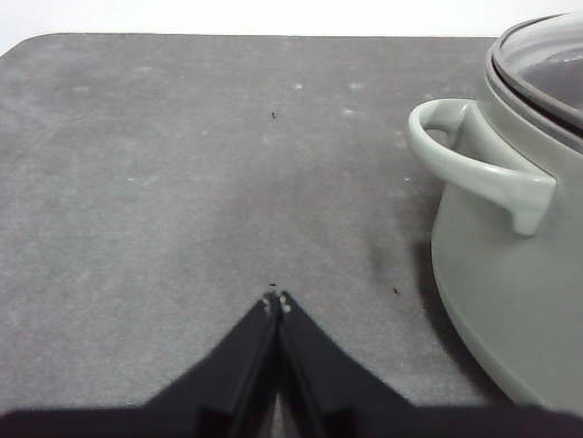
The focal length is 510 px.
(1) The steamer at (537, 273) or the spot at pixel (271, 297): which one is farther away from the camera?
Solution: the steamer at (537, 273)
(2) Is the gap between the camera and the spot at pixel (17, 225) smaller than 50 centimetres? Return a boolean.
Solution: true
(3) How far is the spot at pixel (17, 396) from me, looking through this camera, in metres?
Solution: about 0.244 metres
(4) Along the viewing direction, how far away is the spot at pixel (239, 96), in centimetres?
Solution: about 55.4 centimetres
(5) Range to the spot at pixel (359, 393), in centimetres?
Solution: about 8.3 centimetres
